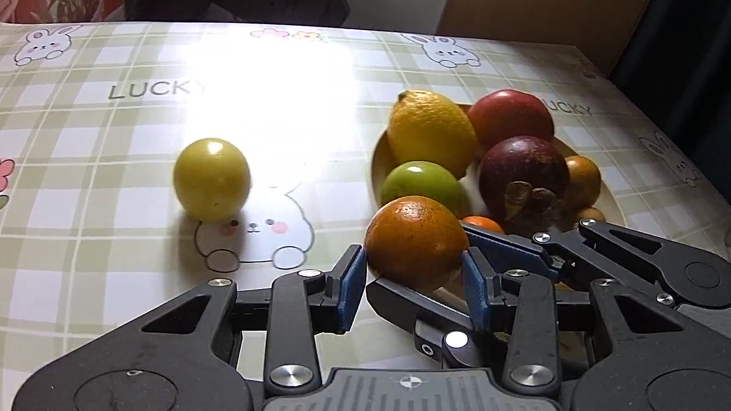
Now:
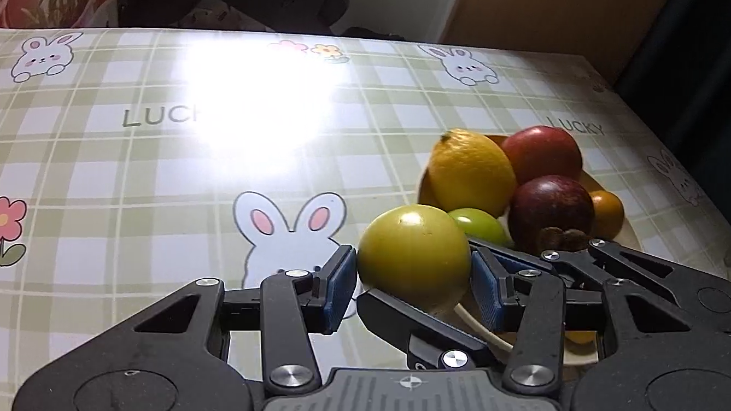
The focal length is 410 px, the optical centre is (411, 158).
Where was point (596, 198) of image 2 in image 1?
[571, 162]
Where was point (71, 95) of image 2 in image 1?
[66, 75]
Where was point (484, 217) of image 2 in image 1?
[437, 169]
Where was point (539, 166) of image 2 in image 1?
[505, 128]
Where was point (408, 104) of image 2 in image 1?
[383, 81]
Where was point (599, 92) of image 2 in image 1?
[590, 78]
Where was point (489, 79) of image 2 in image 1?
[470, 62]
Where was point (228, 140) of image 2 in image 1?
[203, 109]
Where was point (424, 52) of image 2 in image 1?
[405, 39]
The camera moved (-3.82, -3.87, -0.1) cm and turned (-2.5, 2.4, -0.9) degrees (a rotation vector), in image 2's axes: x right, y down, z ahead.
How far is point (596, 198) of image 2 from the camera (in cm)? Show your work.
In image 1: (571, 162)
Lens distortion: too large to triangulate
Depth by eye ≈ 29.0 cm
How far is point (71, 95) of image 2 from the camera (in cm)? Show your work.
In image 1: (66, 75)
Lens distortion: too large to triangulate
Depth by eye ≈ 24.3 cm
